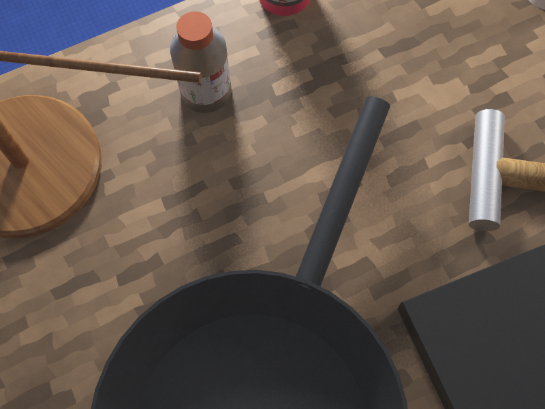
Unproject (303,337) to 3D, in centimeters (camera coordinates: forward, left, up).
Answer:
(59.6, -2.6, -11.2)

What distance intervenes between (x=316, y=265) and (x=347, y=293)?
5.6 cm

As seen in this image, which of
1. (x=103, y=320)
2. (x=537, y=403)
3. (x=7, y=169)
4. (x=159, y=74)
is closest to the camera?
(x=159, y=74)

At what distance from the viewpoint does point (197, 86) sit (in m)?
0.641

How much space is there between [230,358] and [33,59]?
0.281 meters

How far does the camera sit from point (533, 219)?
63.9cm

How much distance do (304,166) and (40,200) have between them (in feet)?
0.790

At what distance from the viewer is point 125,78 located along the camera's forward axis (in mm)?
700

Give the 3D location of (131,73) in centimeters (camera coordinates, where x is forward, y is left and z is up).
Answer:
(47.1, 9.4, 8.6)

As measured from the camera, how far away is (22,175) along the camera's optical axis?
0.645 metres

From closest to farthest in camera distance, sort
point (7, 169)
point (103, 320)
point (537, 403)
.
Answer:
point (537, 403)
point (103, 320)
point (7, 169)

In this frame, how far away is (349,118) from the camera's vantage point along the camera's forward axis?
0.680 metres

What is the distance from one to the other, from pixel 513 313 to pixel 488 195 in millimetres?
104

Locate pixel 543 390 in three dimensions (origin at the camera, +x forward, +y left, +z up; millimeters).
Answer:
(558, -212, -146)

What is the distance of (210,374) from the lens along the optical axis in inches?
23.03

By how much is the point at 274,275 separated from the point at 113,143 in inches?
8.44

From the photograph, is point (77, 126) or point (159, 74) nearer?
point (159, 74)

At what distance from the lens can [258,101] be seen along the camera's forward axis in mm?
689

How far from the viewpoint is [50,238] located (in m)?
0.637

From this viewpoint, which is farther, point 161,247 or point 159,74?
point 161,247

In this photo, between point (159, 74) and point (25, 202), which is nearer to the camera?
point (159, 74)

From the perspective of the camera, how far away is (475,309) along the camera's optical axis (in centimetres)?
58.3

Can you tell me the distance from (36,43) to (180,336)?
1.250 metres
